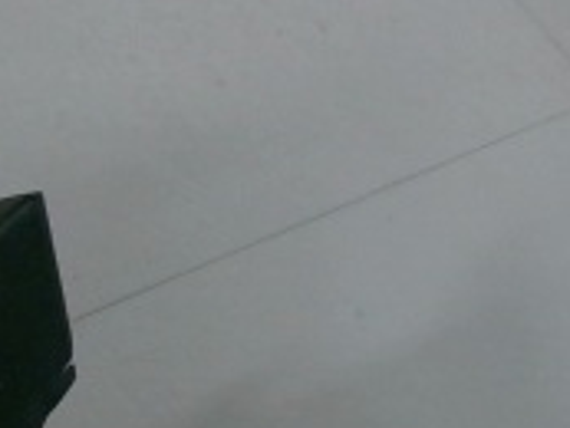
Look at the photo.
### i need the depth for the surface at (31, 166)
0.158 m

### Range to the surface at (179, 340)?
0.139 m

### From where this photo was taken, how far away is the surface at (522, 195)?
0.168 m

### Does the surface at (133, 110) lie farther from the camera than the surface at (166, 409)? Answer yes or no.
yes

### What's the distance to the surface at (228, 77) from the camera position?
0.178 m

